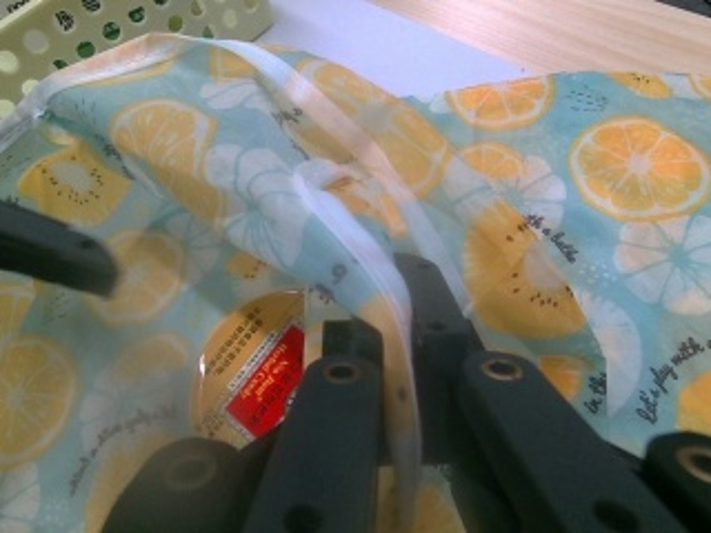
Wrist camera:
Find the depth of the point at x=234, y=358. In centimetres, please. Close to 16.7 cm.
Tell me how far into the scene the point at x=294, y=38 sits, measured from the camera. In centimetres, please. 28.1 cm.
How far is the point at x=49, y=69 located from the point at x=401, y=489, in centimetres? I get 23.4 cm.
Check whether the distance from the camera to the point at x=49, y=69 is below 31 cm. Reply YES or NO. YES.
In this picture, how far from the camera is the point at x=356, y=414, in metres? The point at x=356, y=414 sits about 0.064 m away.
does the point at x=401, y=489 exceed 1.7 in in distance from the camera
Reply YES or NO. YES.
